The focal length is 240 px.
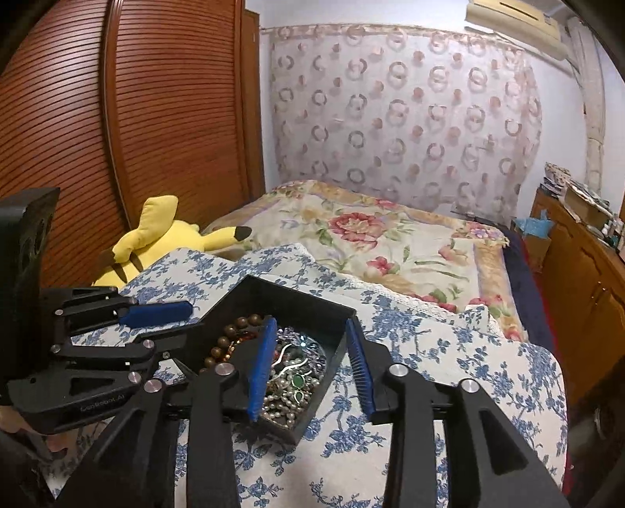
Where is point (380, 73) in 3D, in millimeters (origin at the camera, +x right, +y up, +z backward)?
(520, 1406, -1441)

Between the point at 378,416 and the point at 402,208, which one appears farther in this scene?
the point at 402,208

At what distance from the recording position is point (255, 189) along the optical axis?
1.46 meters

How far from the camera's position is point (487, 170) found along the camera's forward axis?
145.1 cm

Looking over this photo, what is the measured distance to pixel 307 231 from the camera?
1.03m

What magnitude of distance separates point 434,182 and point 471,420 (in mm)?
2028

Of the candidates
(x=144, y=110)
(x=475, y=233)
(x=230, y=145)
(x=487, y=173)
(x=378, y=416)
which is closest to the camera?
(x=378, y=416)

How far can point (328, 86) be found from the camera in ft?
5.42

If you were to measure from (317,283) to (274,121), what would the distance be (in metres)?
1.88

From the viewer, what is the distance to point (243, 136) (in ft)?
3.79

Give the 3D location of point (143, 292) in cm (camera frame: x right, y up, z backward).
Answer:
(-27.2, -5.9, -31.8)

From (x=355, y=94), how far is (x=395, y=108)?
34.1 cm

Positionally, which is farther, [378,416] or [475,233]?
[475,233]

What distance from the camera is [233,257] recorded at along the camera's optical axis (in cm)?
77.6

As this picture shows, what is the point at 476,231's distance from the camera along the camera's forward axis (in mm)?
1037

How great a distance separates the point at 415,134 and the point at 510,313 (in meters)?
1.52

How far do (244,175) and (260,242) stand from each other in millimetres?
563

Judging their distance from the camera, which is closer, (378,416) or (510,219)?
(378,416)

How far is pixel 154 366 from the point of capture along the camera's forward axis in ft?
0.33

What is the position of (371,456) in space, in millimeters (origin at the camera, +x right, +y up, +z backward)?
(50, -169, -147)

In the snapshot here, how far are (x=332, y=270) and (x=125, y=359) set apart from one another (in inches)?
25.49

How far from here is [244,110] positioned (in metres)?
1.09

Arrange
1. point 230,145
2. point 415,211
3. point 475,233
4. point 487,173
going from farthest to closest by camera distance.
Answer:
point 487,173 > point 415,211 > point 230,145 > point 475,233
